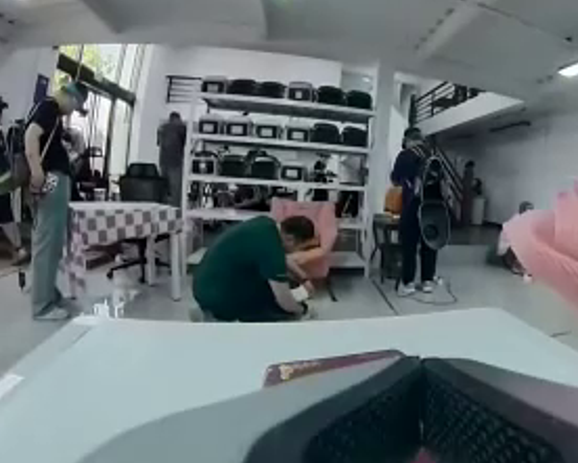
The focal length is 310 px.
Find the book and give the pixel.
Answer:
[338,367]

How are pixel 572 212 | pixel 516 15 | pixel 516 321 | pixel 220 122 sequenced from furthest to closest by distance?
pixel 220 122 > pixel 516 15 > pixel 516 321 > pixel 572 212

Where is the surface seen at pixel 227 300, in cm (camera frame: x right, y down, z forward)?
(-36.5, 39.7, 193.9)

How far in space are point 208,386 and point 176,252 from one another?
2599 millimetres

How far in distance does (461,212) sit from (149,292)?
532.9cm

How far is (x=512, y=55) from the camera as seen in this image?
9.617 feet

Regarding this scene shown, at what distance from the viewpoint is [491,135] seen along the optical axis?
5482mm

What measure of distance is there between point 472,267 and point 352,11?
3652mm

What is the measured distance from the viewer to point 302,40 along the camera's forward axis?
3.668 meters

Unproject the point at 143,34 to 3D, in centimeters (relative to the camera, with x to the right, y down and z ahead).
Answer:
(-199.4, -234.7, 373.8)

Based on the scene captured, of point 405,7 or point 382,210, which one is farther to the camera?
point 382,210

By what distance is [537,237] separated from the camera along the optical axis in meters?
0.132

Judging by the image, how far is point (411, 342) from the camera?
0.495 meters

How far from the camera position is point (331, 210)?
3228 millimetres

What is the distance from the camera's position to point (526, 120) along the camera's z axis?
459.7 cm

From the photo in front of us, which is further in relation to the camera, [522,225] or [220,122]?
[220,122]

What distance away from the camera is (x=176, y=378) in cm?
43.2

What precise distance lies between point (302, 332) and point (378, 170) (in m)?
3.464
